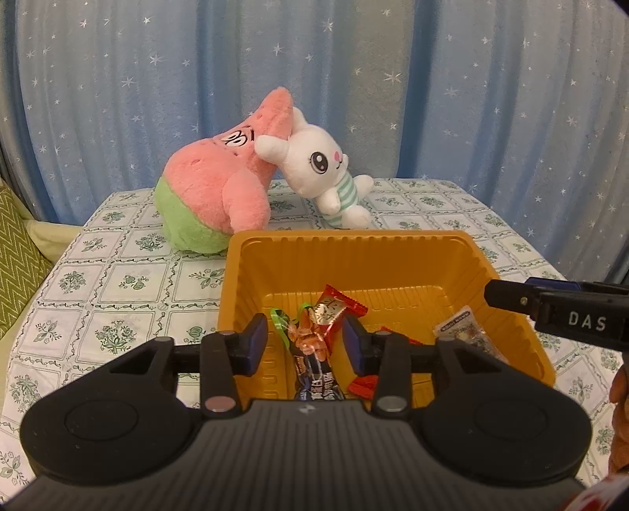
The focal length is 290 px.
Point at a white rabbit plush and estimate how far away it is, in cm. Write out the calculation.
Position in the image: (326, 177)
Edges: (287, 138), (371, 221)
Size in pixels = sqrt((371 - 287)^2 + (221 - 138)^2) = 118 px
Physical size ≈ 15.9 cm
Depth = focal length * physical size / size in pixels = 290 * 15.9 / 118 = 39.1 cm
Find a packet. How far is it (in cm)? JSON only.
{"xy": [464, 326], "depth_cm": 25.1}
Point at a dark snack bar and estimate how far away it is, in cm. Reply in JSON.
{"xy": [317, 379], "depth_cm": 20.8}
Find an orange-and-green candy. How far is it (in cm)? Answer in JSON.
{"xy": [309, 340], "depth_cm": 22.3}
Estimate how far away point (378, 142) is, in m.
0.572
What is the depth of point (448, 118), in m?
0.593
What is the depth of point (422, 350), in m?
0.090
